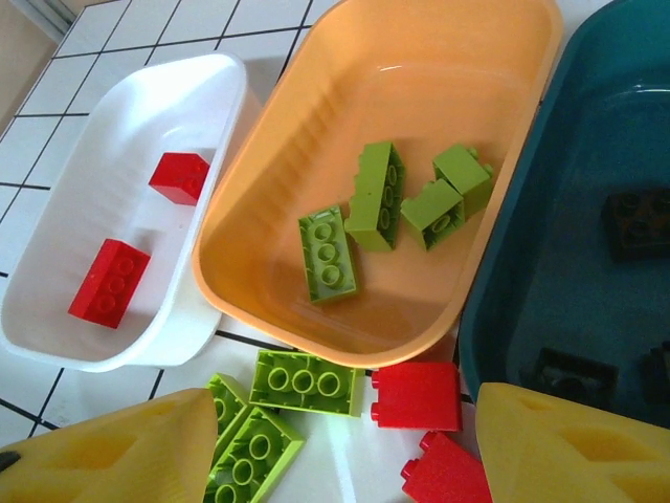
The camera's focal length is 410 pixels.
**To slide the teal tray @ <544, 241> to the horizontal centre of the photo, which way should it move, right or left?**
Left.

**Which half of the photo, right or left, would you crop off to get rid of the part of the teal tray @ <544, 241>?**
Right.

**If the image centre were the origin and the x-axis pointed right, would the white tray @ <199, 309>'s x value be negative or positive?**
Negative.

